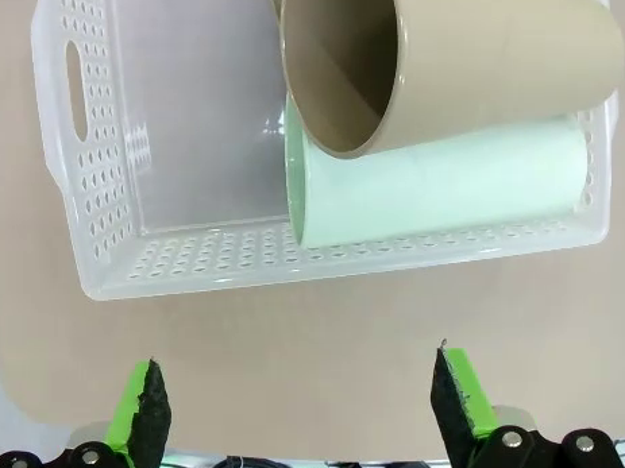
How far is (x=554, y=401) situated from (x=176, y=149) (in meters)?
0.355

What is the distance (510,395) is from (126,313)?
0.984 feet

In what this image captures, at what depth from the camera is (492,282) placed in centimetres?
32.9

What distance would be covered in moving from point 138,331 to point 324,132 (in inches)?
8.17

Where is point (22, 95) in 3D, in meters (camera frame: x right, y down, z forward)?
(-0.188, -0.092, 0.271)

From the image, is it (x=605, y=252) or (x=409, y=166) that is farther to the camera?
(x=605, y=252)

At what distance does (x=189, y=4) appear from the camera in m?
0.267

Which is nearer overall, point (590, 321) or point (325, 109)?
point (325, 109)

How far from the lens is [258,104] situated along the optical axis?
0.287 metres

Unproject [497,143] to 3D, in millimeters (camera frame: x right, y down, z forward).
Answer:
(86, -42, 213)

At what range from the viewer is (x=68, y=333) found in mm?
316

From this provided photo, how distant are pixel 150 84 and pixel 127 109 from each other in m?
0.022

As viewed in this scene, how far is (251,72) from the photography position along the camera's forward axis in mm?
281

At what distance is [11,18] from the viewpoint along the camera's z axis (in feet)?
0.842

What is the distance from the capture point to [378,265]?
0.252 meters

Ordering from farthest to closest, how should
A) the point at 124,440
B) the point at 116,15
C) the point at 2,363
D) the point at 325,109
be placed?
the point at 2,363
the point at 116,15
the point at 325,109
the point at 124,440

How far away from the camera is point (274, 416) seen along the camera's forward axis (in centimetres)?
34.4
